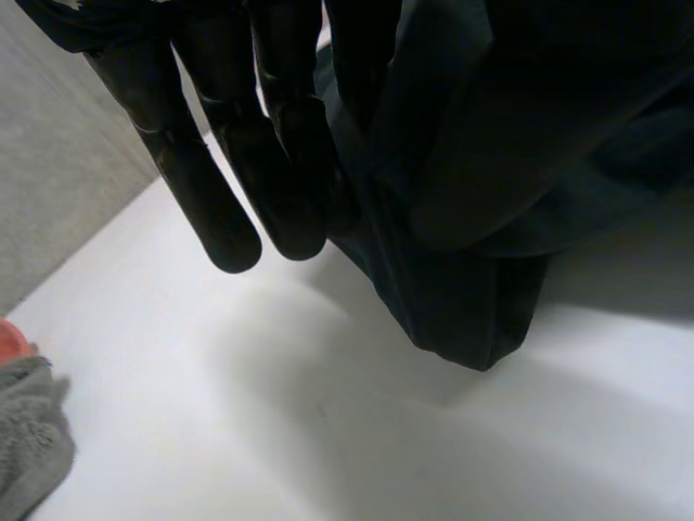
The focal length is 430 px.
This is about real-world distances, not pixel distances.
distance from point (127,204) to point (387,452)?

~22.3 in

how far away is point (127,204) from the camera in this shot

~23.2 in

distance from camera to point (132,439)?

~8.6 in

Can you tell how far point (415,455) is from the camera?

~5.6 in

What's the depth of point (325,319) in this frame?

~8.2 in

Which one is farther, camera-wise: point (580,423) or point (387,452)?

point (387,452)

